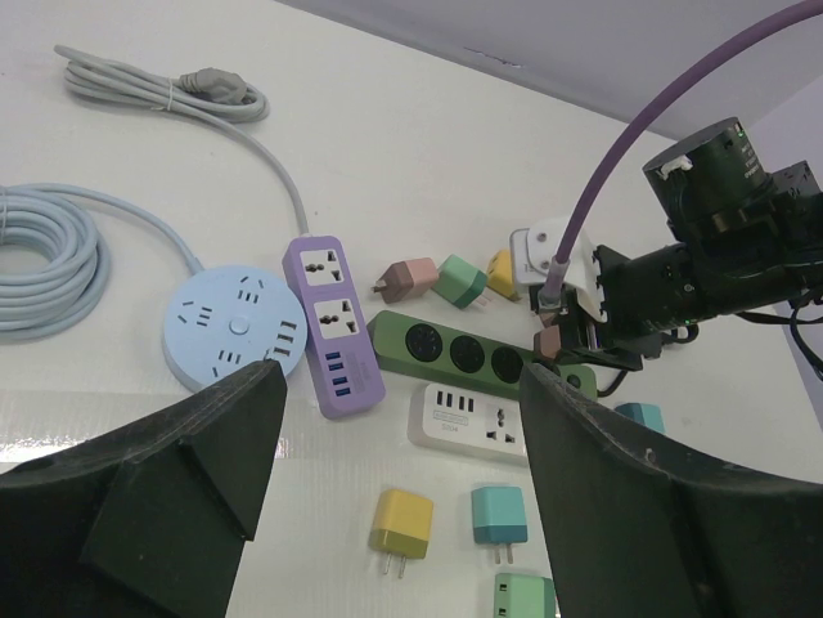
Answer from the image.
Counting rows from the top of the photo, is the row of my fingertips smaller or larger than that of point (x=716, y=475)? smaller
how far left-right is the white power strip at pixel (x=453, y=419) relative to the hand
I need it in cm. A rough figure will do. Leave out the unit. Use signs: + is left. -3
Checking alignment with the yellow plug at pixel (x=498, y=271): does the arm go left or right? right
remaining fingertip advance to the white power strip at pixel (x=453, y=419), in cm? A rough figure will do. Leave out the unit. 12
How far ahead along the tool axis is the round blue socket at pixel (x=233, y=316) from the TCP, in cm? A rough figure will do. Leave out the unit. 16
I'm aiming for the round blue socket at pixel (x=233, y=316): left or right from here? left
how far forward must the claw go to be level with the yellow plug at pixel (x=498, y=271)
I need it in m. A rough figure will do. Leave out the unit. 0.29
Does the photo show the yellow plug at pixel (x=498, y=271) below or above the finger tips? above
